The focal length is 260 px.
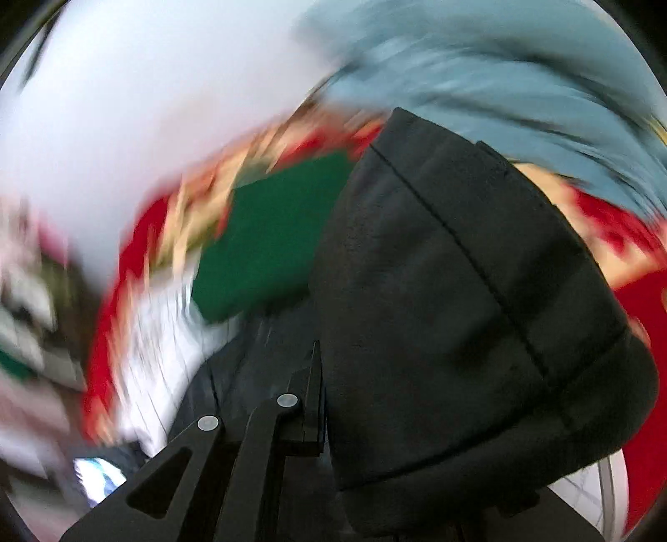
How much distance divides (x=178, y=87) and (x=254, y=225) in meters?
0.823

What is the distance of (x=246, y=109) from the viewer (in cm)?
77.6

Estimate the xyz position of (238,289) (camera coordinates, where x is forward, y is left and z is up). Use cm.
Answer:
(36.4, 13.9, -1.3)

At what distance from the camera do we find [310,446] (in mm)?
64

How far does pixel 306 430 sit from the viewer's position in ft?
0.224

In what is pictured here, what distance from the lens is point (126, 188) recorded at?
874mm

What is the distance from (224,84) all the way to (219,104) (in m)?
0.087

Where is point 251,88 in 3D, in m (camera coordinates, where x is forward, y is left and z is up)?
(0.713, 0.295, 0.716)

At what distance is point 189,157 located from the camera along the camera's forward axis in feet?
2.855

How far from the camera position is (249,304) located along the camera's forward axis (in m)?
0.364

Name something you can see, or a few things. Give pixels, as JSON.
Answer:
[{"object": "black garment", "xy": [458, 292]}, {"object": "green garment", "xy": [271, 237]}, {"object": "blue-grey cloth", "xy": [500, 84]}]

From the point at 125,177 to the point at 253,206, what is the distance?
997 millimetres

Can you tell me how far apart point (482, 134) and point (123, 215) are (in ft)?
4.941

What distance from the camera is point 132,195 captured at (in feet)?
2.997

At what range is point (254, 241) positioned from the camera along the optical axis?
38.1 centimetres
